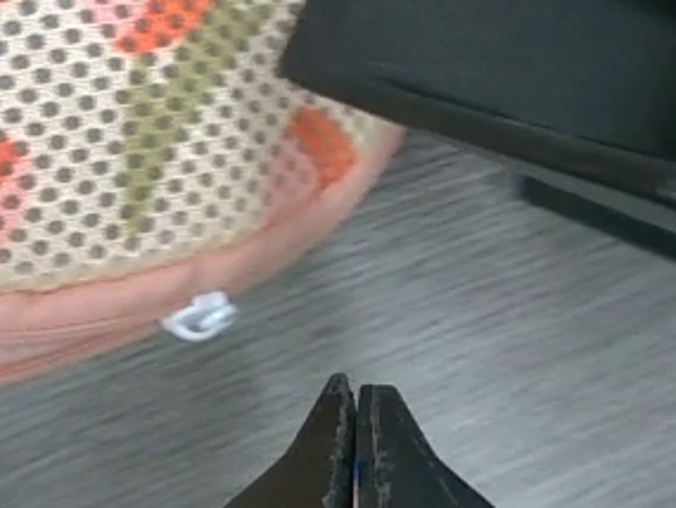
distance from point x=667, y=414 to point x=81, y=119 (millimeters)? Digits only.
144
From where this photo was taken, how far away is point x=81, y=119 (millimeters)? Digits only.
130
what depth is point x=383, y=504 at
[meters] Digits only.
0.094
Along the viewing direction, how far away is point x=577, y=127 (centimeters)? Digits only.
9.7
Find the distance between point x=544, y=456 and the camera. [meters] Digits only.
0.200
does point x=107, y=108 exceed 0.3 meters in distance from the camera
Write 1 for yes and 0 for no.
0
